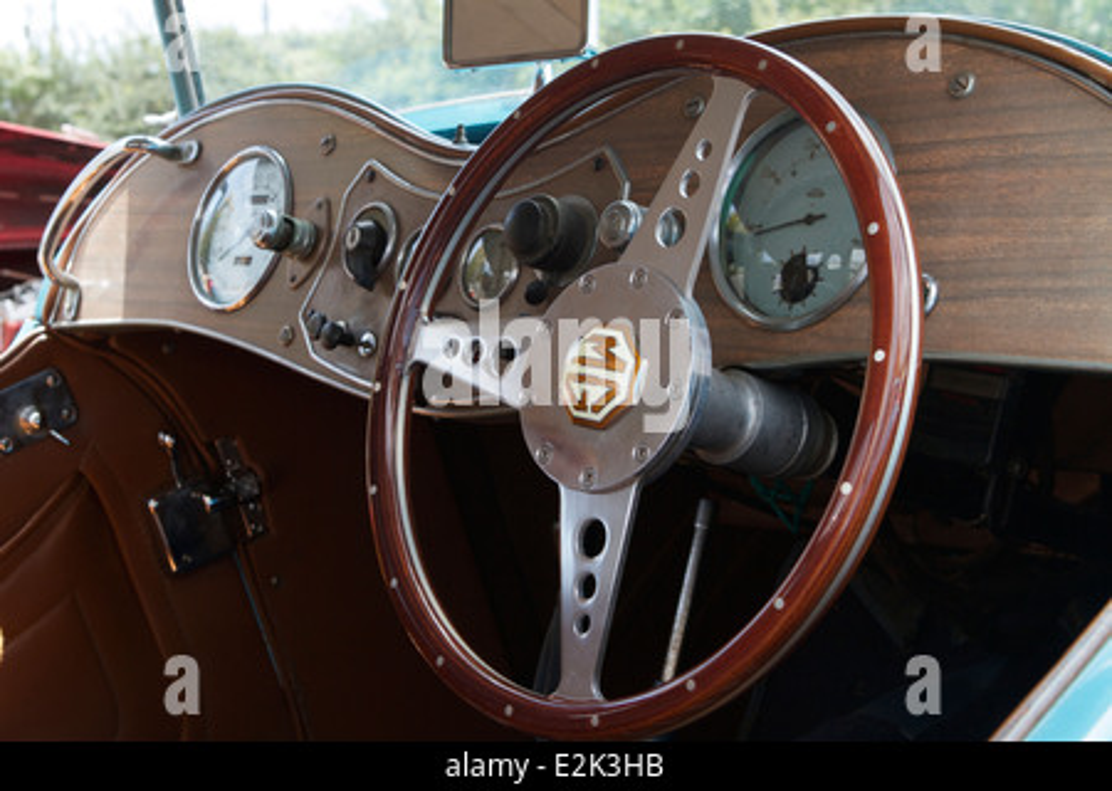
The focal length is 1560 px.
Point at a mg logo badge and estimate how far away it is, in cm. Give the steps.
Pixel: (601, 376)
Edge pixels: (586, 426), (616, 327)
Apparent size = √((616 - 586)² + (426 - 327)²) = 103 px
Real size ≈ 5.7 cm
Depth = focal length · real size / apparent size = 1560 · 5.7 / 103 = 86.3 cm
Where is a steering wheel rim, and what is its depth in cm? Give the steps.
Pixel: (858, 461)
Edge pixels: (542, 732), (784, 55)
Apparent size = √((784 - 542)² + (732 - 55)²) = 719 px
Real size ≈ 37.2 cm
Depth = focal length · real size / apparent size = 1560 · 37.2 / 719 = 80.7 cm
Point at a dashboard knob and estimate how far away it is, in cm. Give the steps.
Pixel: (549, 233)
Edge pixels: (505, 233), (594, 231)
Apparent size = √((594 - 505)² + (233 - 231)²) = 89 px
Real size ≈ 5.6 cm
Depth = focal length · real size / apparent size = 1560 · 5.6 / 89 = 98.2 cm
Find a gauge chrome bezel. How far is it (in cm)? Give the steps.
Pixel: (717, 241)
Edge pixels: (762, 124), (782, 329)
Apparent size = √((782 - 762)² + (329 - 124)²) = 206 px
Real size ≈ 12.4 cm
Depth = focal length · real size / apparent size = 1560 · 12.4 / 206 = 93.9 cm
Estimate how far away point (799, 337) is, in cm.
91.3
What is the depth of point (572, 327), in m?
0.904
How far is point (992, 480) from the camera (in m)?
1.165
